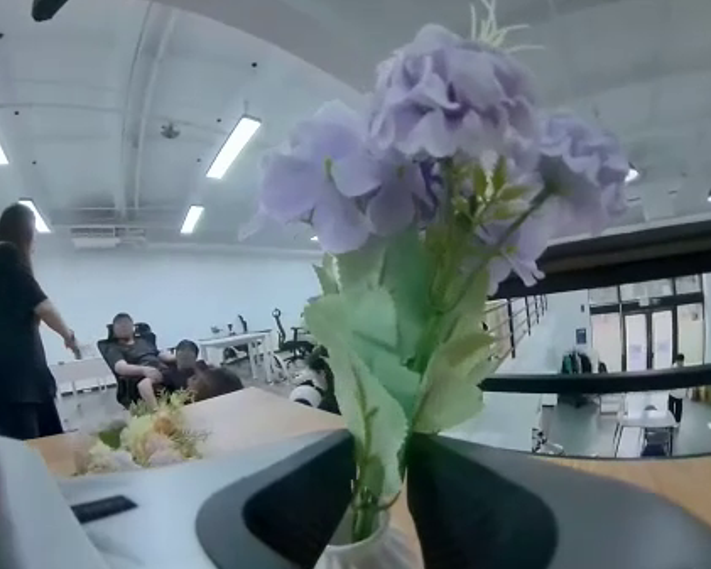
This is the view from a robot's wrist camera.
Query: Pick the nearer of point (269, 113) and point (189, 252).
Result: Point (269, 113).
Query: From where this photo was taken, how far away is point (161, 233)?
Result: 4.69 m.
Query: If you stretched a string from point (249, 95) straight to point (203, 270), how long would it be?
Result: 3.80 m.
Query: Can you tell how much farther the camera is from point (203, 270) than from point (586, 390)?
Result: 4.92 m.
